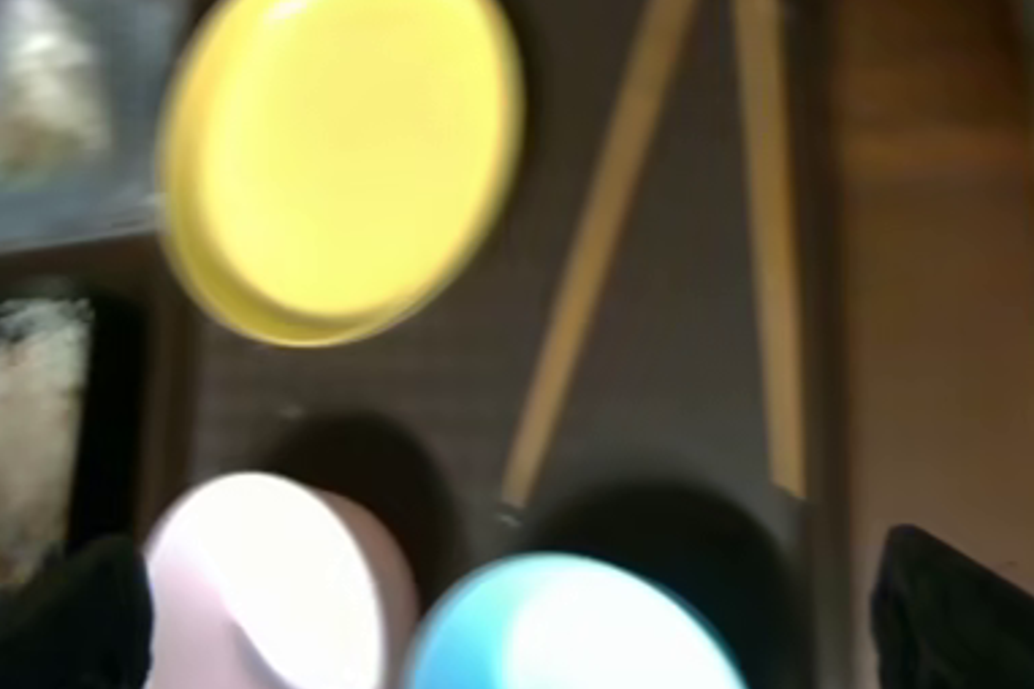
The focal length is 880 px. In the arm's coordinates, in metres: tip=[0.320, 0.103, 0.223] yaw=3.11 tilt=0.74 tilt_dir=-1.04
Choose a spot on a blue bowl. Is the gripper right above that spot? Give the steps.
Blue bowl: pixel (571, 674)
Going straight down, the gripper lands at: (797, 500)
Gap right in the picture ≈ -0.080 m
Gap up in the picture ≈ -0.063 m
Picture right, in the arm's axes = (cos(yaw), sin(yaw)) = (cos(3.11), sin(3.11)) = (-1.000, 0.032)
Picture up, in the arm's axes = (-sin(yaw), cos(yaw)) = (-0.032, -1.000)
Move = gap right × picture right + gap up × picture up = -0.080 × (-1.000, 0.032) + (-0.063) × (-0.032, -1.000) = (0.082, 0.060) m
Target = tip + move = (0.320, 0.103) + (0.082, 0.060) = (0.402, 0.163) m
Length of the move = √(0.082² + 0.060²) = 0.102 m
Lined up (within 0.02 m)? 0.102 ≥ 0.02, so no
